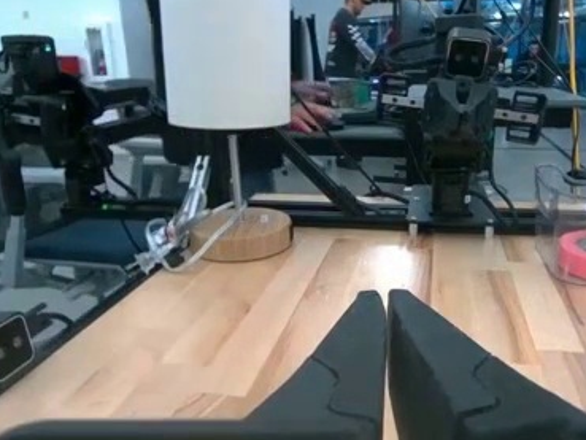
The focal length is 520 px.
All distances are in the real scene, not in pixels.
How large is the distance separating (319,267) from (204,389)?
0.851 ft

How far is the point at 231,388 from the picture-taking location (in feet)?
1.36

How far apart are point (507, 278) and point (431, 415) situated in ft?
1.85

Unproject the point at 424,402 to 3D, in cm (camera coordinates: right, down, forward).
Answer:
(1.9, 2.6, 7.1)

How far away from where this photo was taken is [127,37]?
5.19 metres

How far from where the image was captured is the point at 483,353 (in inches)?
2.81

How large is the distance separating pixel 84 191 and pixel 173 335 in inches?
18.94

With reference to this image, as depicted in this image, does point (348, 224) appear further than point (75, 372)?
Yes

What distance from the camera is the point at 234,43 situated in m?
0.60

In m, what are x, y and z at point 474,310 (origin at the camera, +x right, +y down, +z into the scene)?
(0.185, 0.092, 0.510)

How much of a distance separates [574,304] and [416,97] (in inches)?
11.00

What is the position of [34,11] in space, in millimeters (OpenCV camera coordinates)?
(-2483, -2008, 5186)

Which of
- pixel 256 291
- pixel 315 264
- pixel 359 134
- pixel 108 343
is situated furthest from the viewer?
pixel 359 134

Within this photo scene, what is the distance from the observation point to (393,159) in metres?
1.30

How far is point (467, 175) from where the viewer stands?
2.381ft

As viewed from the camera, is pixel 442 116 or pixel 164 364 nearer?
pixel 164 364

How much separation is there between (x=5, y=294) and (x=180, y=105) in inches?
98.02

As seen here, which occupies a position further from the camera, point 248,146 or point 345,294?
point 248,146

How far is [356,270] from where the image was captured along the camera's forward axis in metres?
0.62

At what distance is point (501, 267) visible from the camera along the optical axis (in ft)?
2.00

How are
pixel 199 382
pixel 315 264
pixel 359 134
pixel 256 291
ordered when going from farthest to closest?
pixel 359 134, pixel 315 264, pixel 256 291, pixel 199 382

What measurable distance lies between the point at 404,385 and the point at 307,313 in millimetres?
452

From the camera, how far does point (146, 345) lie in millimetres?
487
